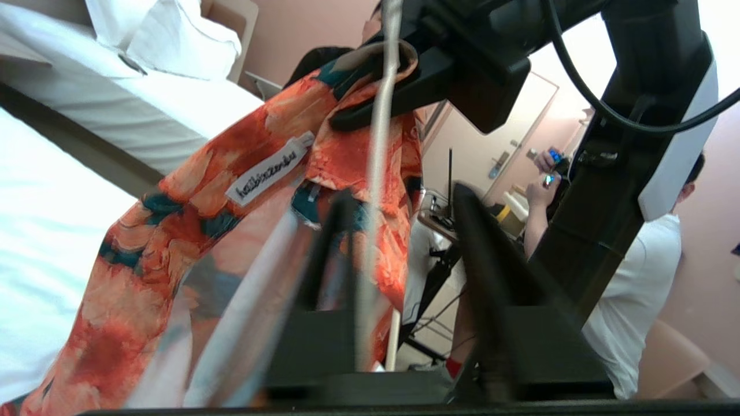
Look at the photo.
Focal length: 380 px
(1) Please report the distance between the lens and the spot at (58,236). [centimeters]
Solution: 55.2
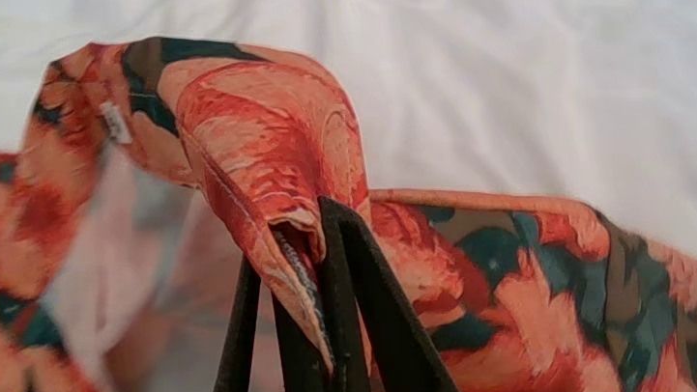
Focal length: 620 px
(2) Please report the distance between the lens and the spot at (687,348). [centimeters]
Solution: 30.8
